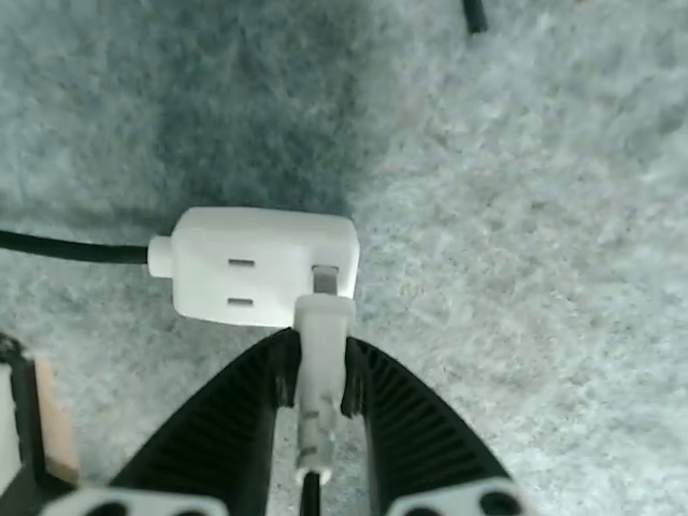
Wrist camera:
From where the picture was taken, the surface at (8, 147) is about 4.1 inches away.
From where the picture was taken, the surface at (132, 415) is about 5.8 inches away.
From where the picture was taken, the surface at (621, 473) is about 6.7 inches away.
